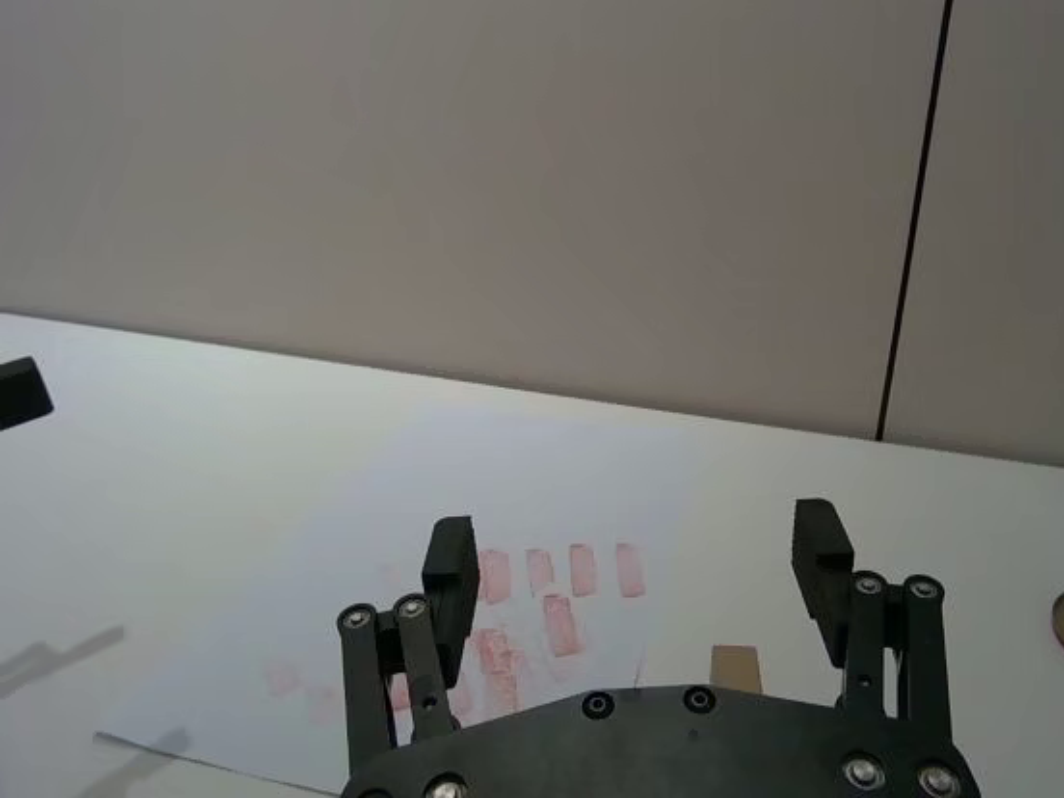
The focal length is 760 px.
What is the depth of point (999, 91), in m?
0.429
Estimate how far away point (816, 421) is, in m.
0.541
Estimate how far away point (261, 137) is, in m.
0.567
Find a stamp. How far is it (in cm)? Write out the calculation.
Location: (737, 667)
Endpoints: (712, 666), (758, 670)
Span in the image = √((758 - 712)² + (670 - 666)²) = 46 px
True span ≈ 1.8 cm
Depth = focal length × true span / span in the image = 760 × 1.8 / 46 = 29.7 cm
